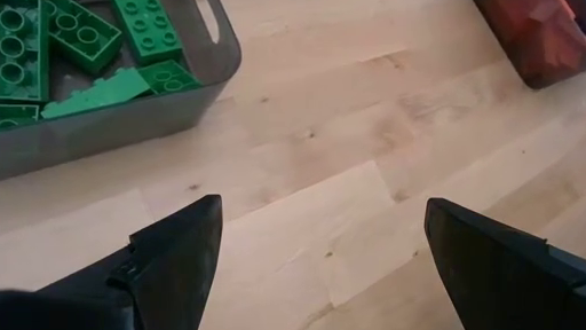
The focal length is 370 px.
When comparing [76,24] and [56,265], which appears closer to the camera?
[56,265]

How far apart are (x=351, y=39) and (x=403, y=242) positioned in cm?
20.8

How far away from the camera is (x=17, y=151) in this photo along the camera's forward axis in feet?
0.674

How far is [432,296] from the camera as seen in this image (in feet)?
1.060

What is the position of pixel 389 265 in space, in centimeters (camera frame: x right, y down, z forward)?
(8.2, 8.5, 31.7)

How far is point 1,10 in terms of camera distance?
0.226m

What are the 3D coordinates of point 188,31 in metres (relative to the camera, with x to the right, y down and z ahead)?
(-0.085, -0.109, 0.298)

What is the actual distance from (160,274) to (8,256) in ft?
0.709

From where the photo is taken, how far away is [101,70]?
0.271 m

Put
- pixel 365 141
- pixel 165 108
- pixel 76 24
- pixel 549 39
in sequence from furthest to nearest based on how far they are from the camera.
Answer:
1. pixel 549 39
2. pixel 365 141
3. pixel 76 24
4. pixel 165 108

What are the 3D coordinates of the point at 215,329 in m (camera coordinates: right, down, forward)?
(-0.052, 0.111, 0.253)

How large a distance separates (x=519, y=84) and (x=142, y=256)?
52.1 centimetres

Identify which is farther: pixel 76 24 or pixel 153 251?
pixel 76 24

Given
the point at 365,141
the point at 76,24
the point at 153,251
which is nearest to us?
the point at 153,251

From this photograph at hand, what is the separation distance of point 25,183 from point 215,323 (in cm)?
15.6

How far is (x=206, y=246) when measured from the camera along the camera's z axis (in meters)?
0.094

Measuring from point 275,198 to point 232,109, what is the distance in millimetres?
83

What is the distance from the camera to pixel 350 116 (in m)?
0.352

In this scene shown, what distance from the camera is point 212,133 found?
0.296 m

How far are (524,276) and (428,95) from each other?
36.1 cm

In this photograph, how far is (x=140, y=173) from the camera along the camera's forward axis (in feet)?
0.876

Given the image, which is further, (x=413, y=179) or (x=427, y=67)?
(x=427, y=67)

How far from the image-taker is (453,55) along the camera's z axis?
0.436 m
